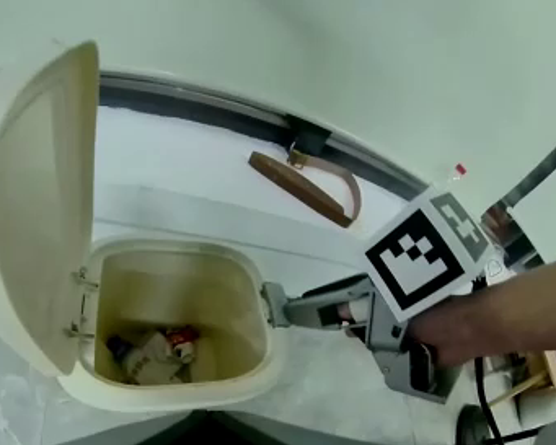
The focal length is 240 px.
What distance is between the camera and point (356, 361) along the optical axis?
0.833 metres

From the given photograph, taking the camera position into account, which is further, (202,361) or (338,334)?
(338,334)

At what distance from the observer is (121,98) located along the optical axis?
52.8 centimetres

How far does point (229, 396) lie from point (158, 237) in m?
0.230

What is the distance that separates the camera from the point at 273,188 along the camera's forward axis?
0.553 m

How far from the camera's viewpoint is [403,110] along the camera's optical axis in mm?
611

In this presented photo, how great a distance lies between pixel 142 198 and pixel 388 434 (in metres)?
1.078

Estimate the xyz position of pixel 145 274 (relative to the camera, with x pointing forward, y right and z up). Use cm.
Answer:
(34.0, -20.3, -7.5)

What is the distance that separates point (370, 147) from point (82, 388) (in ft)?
2.504

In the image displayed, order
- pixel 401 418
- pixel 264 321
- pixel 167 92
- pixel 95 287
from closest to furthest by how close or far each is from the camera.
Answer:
pixel 95 287 < pixel 264 321 < pixel 167 92 < pixel 401 418

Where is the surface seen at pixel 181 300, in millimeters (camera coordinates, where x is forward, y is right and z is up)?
(429, -181, -147)

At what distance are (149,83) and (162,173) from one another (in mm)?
303

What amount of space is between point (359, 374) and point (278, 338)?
2.346ft

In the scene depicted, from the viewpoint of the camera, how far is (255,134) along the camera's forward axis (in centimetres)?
69.2

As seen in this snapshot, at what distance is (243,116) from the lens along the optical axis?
2.143 feet

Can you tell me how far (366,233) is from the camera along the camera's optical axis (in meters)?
0.614

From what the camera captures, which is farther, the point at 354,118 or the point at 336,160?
the point at 336,160

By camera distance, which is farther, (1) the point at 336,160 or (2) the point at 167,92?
(1) the point at 336,160

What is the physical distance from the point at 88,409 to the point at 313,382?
0.666 meters

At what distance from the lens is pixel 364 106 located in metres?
0.598

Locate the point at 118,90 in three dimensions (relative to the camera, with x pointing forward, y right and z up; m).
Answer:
(0.513, -0.353, 0.347)

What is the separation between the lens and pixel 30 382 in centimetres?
29.3

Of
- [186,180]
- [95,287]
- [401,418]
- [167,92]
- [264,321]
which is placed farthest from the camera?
[401,418]
